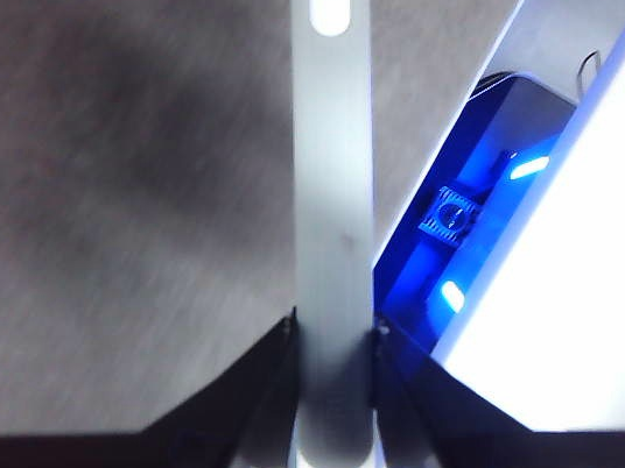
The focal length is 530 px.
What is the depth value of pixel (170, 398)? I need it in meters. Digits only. 0.243
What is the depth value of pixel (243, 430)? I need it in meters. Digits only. 0.081
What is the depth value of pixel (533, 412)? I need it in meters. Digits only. 0.241
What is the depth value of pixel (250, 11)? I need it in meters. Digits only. 0.230
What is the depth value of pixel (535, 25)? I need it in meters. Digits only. 0.949
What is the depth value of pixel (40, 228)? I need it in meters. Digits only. 0.238
